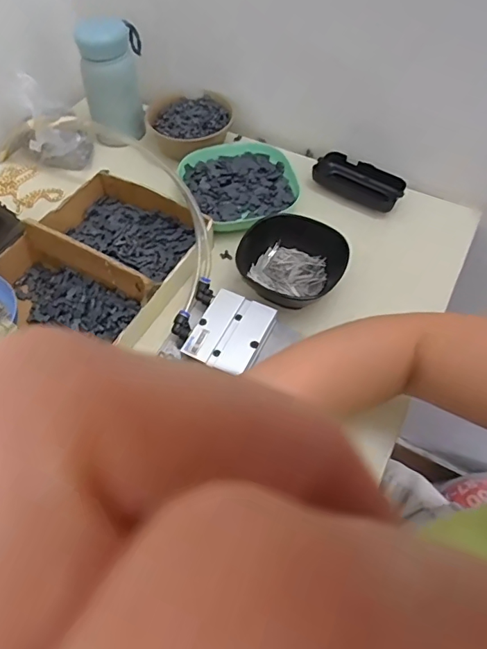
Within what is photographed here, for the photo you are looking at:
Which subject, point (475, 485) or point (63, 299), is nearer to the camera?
point (63, 299)

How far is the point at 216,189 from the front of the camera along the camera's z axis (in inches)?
23.27

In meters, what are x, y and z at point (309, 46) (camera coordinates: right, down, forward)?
(0.056, -0.244, 0.417)

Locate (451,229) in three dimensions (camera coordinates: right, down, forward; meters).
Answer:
(0.250, -0.116, 0.597)

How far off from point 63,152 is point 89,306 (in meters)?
0.26

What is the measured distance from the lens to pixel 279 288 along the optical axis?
50.4cm

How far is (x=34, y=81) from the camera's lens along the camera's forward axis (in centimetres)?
59.8

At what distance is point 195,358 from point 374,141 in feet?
1.04

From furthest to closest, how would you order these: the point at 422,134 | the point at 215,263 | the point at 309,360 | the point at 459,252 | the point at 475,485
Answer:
the point at 475,485 > the point at 459,252 > the point at 215,263 > the point at 422,134 > the point at 309,360

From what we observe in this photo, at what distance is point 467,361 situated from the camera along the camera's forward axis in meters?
0.35

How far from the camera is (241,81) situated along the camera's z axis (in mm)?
560

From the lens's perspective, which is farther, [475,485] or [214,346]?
[475,485]

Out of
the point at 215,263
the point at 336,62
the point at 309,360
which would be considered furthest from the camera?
the point at 215,263

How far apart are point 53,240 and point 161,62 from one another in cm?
31.1

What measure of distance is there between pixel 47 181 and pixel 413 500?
0.60 m

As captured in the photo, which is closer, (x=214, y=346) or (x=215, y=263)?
(x=214, y=346)

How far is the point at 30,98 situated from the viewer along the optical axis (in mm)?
577

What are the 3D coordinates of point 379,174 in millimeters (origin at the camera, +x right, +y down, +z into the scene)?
(165, -185, 595)

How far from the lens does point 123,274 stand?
0.46 metres

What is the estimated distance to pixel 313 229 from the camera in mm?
509

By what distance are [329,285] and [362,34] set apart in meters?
0.23

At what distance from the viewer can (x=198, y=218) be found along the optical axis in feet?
1.61

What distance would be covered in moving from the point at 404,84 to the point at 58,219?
1.241 feet
